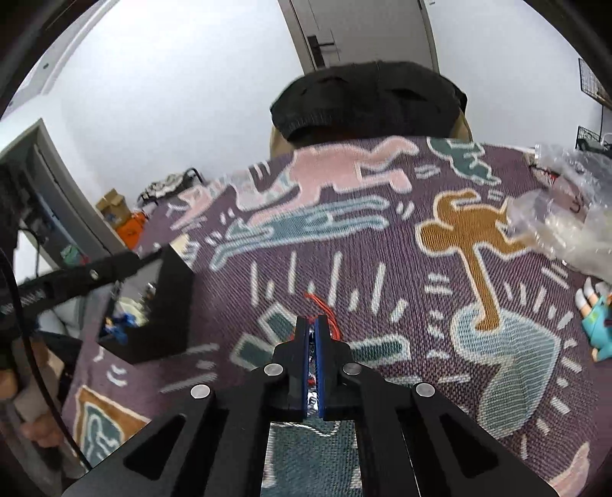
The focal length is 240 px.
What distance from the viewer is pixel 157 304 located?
0.190 metres

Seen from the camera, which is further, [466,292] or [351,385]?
[466,292]

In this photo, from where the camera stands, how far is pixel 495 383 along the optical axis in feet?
0.374

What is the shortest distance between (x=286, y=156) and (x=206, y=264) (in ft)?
0.719

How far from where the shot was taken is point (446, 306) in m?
0.169

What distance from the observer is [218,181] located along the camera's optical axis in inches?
16.14

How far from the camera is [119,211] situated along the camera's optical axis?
1.787 m

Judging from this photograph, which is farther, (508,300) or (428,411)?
(508,300)

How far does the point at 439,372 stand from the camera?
13.8 centimetres

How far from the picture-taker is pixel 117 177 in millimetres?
1602

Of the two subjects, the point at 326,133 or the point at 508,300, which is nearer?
the point at 508,300

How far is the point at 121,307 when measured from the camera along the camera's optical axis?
225 millimetres

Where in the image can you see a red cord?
[325, 306]

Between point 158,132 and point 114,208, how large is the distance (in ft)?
3.247

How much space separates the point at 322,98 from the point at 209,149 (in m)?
1.403

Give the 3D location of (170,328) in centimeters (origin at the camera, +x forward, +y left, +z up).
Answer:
(19.7, 13.7, -6.4)

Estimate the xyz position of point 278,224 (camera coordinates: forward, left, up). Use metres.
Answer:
(0.301, 0.041, 0.050)

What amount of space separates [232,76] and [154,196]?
109.6 centimetres
